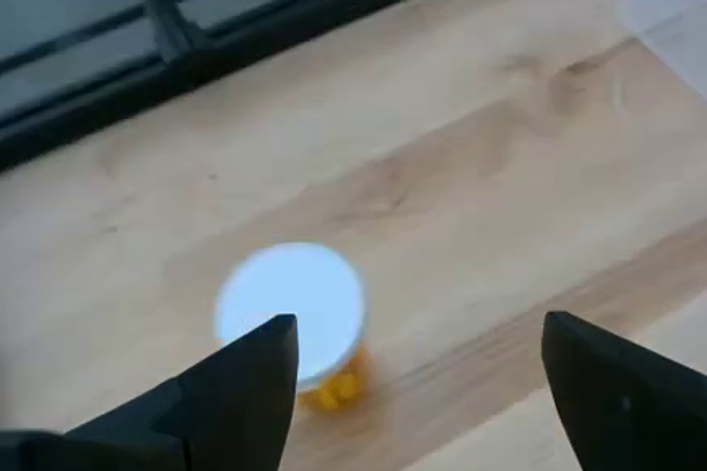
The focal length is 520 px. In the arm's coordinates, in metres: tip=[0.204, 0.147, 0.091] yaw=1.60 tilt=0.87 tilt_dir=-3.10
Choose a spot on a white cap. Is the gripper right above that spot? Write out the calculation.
White cap: at (298, 280)
Spot straight below the gripper: (412, 428)
Error right in the image ≈ -0.033 m
Error up in the image ≈ 0.026 m
Image right, in the arm's axes = (cos(yaw), sin(yaw)) = (cos(1.60), sin(1.60)) = (-0.029, 1.000)
Image up, in the arm's axes = (-sin(yaw), cos(yaw)) = (-1.000, -0.029)
Move = error right · image right + error up · image up = -0.033 · (-0.029, 1.000) + 0.026 · (-1.000, -0.029) = (-0.025, -0.034) m
Target = tip + move = (0.204, 0.147) + (-0.025, -0.034) = (0.179, 0.113) m
Distance to move = √((-0.025)² + (-0.034)²) = 0.042 m
Lined up (within 0.02 m)? 0.042 ≥ 0.02, so no
